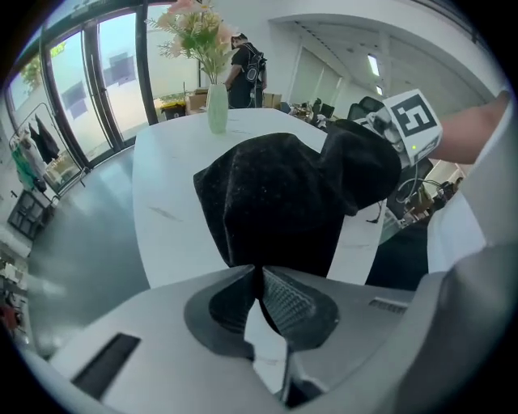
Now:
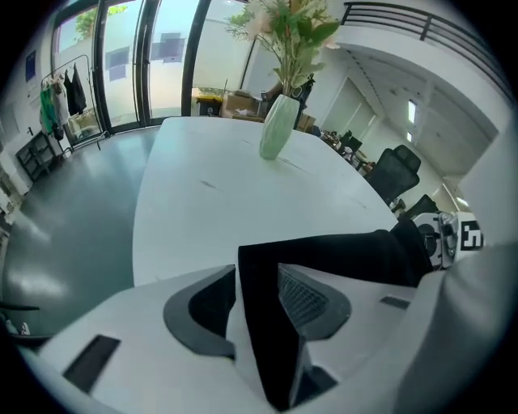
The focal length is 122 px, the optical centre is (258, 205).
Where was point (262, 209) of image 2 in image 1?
[211, 160]
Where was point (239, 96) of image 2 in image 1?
[200, 94]
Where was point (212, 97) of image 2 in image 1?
[175, 103]
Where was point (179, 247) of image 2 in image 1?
[158, 190]
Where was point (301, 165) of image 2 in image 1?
[249, 130]
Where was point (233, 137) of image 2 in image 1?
[191, 126]
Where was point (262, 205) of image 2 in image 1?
[211, 158]
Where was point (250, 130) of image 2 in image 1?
[206, 118]
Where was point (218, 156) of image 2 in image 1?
[180, 141]
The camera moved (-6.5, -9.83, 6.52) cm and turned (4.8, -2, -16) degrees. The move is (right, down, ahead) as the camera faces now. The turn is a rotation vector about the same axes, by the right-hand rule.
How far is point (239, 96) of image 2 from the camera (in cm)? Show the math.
Match in image 1: (200, 94)
Lens distortion: too large to triangulate
Estimated depth ≈ 152.9 cm
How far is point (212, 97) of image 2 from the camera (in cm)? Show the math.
Match in image 1: (175, 103)
Lens distortion: too large to triangulate
Estimated depth ≈ 153.4 cm
